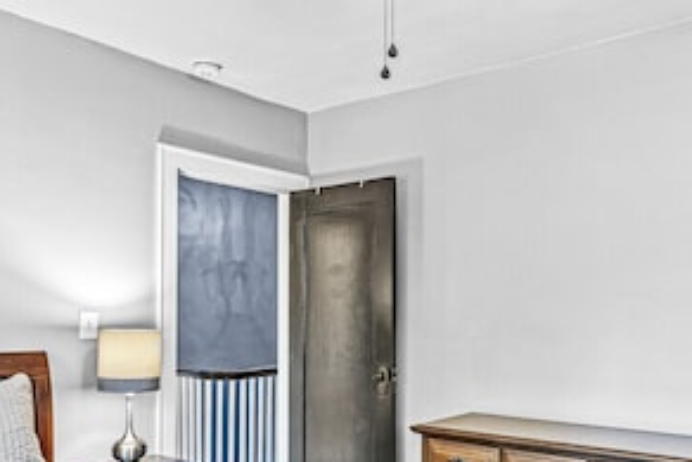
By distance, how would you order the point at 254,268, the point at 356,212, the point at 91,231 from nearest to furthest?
the point at 91,231, the point at 356,212, the point at 254,268

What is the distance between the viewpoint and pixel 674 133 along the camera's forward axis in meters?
3.09

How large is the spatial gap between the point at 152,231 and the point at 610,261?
225 centimetres

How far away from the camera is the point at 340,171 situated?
4.50 metres

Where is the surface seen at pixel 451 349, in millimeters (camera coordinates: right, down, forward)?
(578, 647, 3814)

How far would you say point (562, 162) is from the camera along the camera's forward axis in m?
3.45

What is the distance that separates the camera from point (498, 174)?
370 centimetres

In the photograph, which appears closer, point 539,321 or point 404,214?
point 539,321

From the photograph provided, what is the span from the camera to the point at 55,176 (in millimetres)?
3456

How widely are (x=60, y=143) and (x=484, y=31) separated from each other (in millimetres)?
1983

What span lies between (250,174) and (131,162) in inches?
30.2

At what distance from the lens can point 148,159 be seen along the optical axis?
3790mm

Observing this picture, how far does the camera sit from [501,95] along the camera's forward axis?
12.3 ft

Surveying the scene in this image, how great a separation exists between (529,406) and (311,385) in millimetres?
1505

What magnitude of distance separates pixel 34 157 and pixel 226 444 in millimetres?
3077

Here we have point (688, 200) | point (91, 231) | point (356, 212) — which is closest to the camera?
point (688, 200)

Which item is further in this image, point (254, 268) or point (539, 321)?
point (254, 268)

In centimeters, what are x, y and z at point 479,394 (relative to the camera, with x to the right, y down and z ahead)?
(71, 86, 365)

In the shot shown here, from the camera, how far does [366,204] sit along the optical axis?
4.20 metres

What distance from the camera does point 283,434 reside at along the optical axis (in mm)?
4582

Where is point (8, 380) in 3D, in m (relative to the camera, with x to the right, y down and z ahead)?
(-1.31, 0.60, 2.95)

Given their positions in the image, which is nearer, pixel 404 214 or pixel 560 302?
pixel 560 302

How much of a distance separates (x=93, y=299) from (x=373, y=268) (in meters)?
1.47
